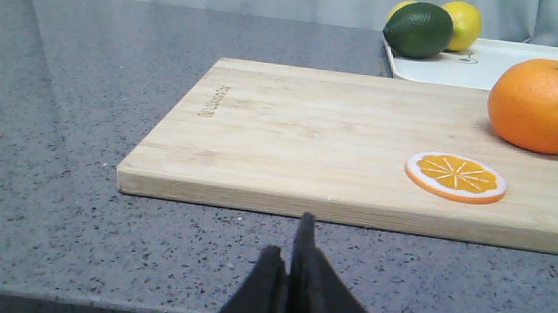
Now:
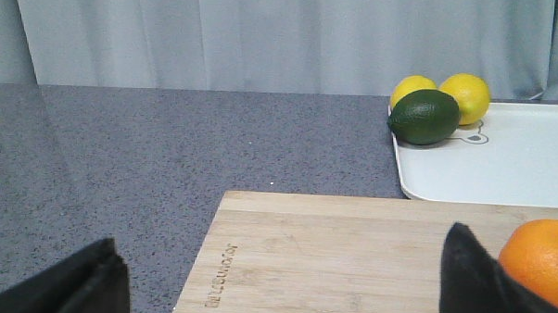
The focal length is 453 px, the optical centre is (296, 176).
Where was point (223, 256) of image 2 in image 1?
[217, 91]
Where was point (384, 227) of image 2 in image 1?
[377, 90]
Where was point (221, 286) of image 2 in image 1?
[215, 106]
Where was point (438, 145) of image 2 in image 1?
[430, 60]
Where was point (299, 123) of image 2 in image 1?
[294, 36]
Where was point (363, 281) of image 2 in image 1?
[356, 117]
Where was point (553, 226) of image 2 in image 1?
[544, 61]
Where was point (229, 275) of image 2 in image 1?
[223, 101]
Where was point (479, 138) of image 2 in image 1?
[469, 60]
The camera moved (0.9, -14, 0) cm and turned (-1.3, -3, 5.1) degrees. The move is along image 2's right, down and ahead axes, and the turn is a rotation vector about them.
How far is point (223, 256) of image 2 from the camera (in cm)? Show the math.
In image 1: (217, 91)
Lens distortion: small
Corrected for the turn = (217, 91) rotated by (1.3, 3, -5.1) degrees = (233, 87)
Shift in y = 87 - 256 = -169 px
Pixels from centre = 87 - 176 = -89 px
Depth = (focal length * move down - pixels from centre * move ahead) / shift = (453 * (-14) - (-89) * 0) / (-169) = (-6342 - 0) / (-169) = -6342 / (-169) = 37.5 cm
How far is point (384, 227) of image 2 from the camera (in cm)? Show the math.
In image 1: (377, 90)
Lens distortion: small
Corrected for the turn = (377, 90) rotated by (1.3, 3, -5.1) degrees = (394, 70)
Shift in y = 70 - 227 = -157 px
Pixels from centre = 70 - 176 = -106 px
Depth = (focal length * move down - pixels from centre * move ahead) / shift = (453 * (-14) - (-106) * 0) / (-157) = (-6342 - 0) / (-157) = -6342 / (-157) = 40.4 cm
